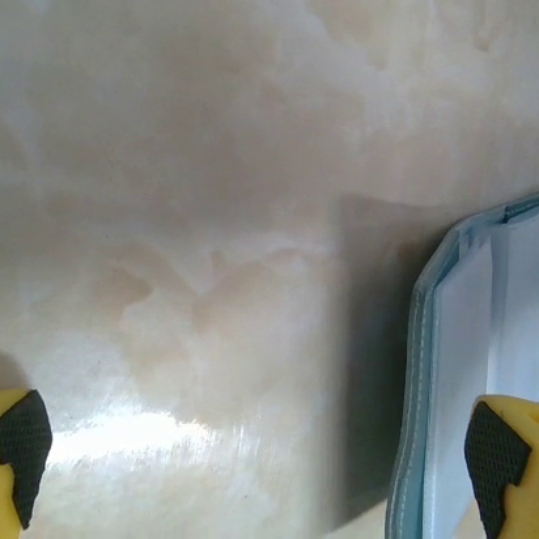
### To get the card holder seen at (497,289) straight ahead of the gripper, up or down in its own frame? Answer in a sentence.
Move down.

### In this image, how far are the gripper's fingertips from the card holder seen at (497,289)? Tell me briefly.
Roughly 12.1 centimeters.

